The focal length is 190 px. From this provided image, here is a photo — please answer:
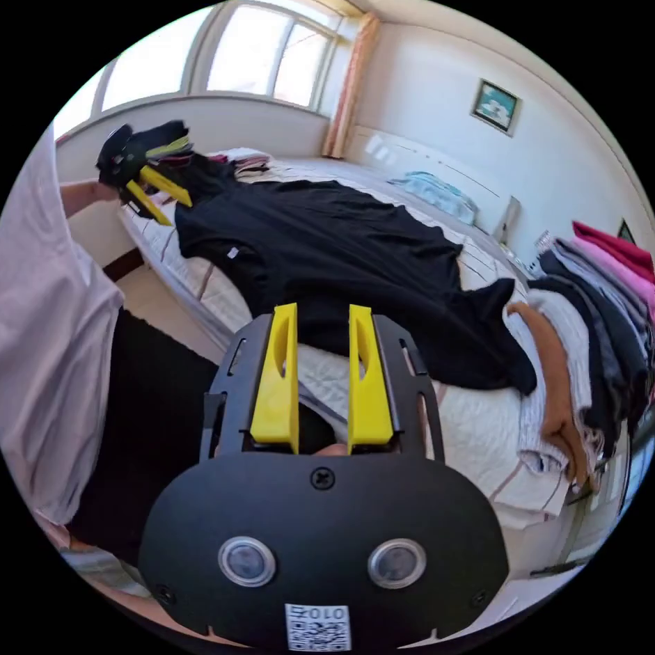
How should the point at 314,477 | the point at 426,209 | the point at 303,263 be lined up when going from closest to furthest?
the point at 314,477 < the point at 303,263 < the point at 426,209

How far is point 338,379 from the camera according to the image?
0.793 feet

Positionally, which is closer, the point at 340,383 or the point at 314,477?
the point at 314,477

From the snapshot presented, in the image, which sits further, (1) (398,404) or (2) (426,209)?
(2) (426,209)

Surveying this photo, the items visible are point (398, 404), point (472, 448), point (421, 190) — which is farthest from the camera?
point (421, 190)

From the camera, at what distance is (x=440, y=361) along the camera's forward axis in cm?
25.2

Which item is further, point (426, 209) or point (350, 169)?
point (350, 169)

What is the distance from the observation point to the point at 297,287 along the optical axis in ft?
0.942

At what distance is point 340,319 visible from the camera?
0.871 ft

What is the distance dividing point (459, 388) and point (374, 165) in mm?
2546

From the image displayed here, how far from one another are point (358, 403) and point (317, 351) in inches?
7.43

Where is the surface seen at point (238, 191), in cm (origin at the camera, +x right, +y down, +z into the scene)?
(-26.6, -40.9, 46.8)

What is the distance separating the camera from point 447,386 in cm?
23.4

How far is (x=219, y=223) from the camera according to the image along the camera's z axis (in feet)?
1.156

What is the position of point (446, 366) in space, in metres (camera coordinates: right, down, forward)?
(0.172, 0.055, 0.248)

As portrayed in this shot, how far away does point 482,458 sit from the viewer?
18.6cm

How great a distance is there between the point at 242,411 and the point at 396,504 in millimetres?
59

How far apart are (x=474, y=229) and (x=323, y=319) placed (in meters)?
1.807

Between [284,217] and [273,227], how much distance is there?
0.059m

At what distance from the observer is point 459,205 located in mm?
1331

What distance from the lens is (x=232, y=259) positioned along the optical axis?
30.5 cm

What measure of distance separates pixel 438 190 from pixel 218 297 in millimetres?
2008

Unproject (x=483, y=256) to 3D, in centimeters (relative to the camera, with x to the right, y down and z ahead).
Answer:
(75.5, -35.0, 73.4)
